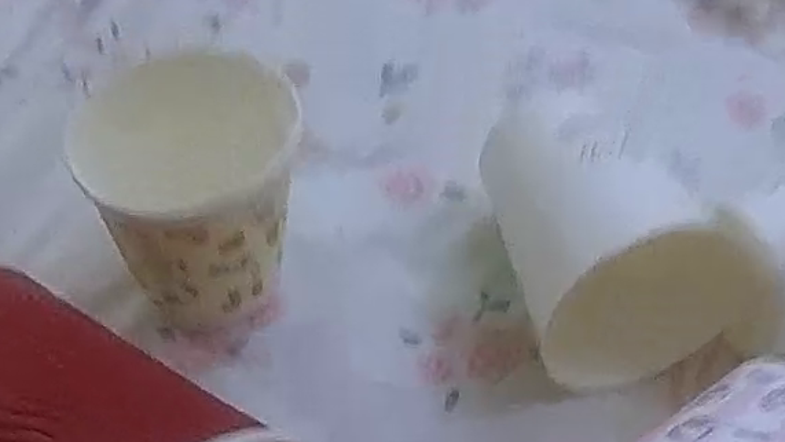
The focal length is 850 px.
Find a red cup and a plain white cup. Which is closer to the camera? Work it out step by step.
Red cup: pixel (57, 441), depth ≈ 16.3 cm
Plain white cup: pixel (630, 280), depth ≈ 23.5 cm
Comparison: 16.3 < 23.5
Closer: red cup
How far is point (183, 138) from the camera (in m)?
0.230
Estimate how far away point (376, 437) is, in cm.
25.8
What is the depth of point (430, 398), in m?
0.268
